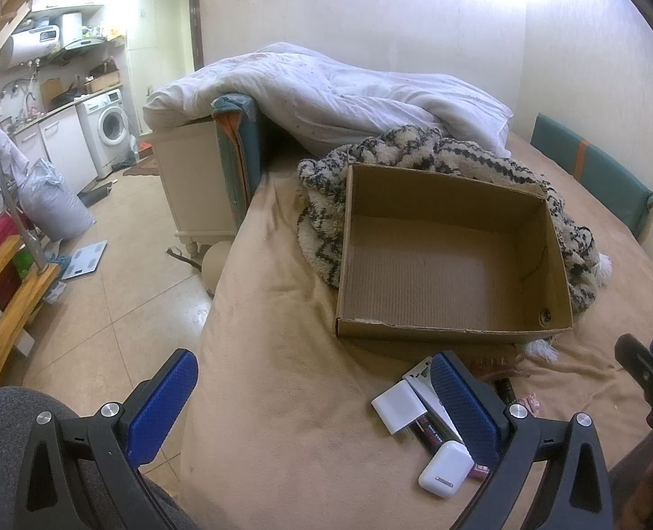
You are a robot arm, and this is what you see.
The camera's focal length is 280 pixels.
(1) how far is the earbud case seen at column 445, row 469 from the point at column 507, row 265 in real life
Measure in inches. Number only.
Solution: 11.7
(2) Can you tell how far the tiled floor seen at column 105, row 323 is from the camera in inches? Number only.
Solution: 32.0
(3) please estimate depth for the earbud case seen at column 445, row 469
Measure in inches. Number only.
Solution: 7.4
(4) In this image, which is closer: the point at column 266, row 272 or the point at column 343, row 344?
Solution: point at column 343, row 344
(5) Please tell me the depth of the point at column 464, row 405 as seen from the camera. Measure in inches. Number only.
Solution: 3.0
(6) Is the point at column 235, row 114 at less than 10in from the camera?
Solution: no
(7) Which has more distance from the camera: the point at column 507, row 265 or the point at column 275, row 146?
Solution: point at column 275, row 146
